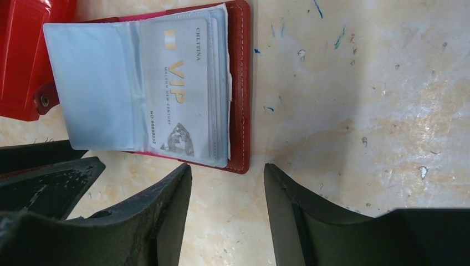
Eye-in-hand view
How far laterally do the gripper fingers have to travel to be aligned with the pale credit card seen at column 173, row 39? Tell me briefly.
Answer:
Maybe 3.4 cm to the left.
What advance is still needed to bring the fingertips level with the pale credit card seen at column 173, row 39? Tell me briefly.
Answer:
Approx. 5.9 cm.
